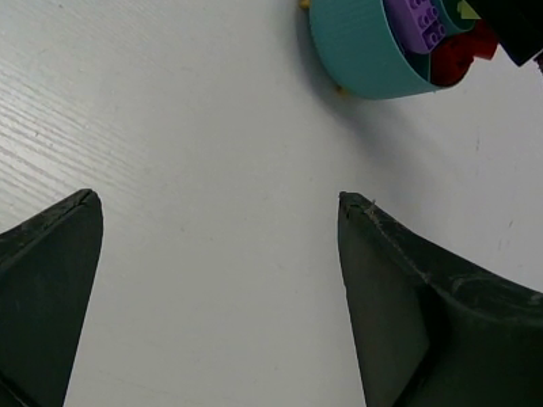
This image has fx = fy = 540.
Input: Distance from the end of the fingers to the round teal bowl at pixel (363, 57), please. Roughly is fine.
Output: Approximately 13 inches
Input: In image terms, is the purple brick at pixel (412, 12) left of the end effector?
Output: No
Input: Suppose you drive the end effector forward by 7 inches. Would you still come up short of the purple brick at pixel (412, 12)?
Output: Yes
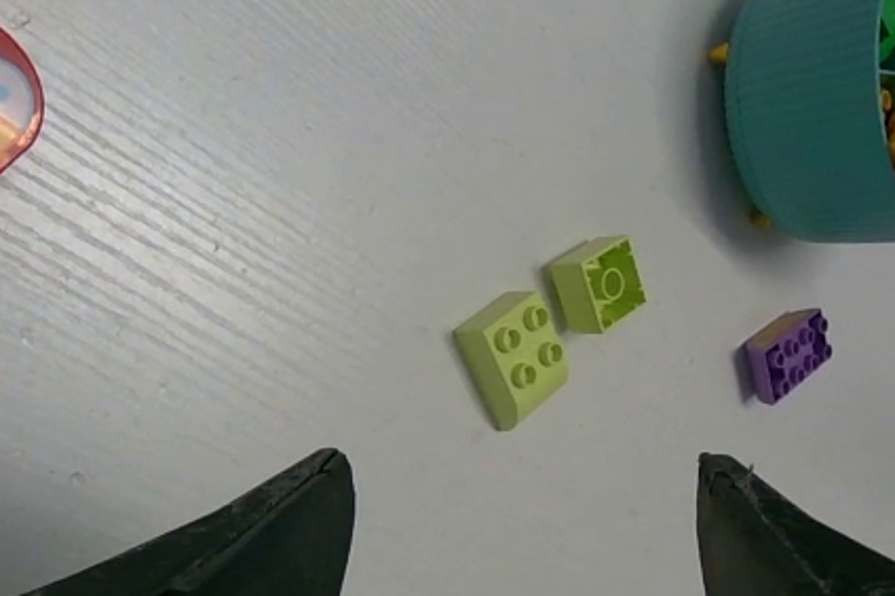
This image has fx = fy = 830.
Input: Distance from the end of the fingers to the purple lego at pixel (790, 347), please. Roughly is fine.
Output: Approximately 13 inches
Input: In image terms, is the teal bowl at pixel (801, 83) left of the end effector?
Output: No
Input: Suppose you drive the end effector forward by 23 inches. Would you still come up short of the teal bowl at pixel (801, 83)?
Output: No
